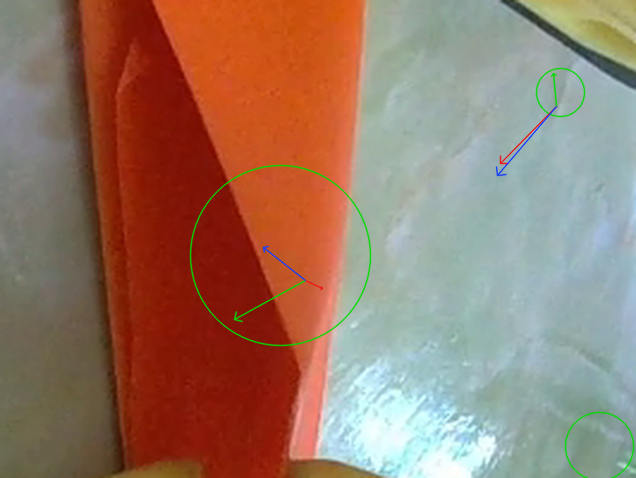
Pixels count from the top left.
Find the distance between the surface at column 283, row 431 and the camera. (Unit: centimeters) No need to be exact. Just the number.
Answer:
10
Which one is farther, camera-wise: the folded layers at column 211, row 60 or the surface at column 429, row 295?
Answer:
surface at column 429, row 295
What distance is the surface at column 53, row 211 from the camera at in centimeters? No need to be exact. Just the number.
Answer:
8
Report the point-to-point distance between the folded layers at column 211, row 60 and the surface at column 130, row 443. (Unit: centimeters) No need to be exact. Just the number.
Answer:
4
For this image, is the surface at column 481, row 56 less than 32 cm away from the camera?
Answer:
Yes
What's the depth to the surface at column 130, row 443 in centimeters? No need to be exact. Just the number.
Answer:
9
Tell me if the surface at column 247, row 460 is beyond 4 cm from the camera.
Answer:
Yes
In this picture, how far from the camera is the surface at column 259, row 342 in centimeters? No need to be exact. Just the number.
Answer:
10
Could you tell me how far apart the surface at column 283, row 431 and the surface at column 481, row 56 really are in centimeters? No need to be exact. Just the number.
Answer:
6
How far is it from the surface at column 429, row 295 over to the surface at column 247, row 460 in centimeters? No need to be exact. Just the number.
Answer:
5
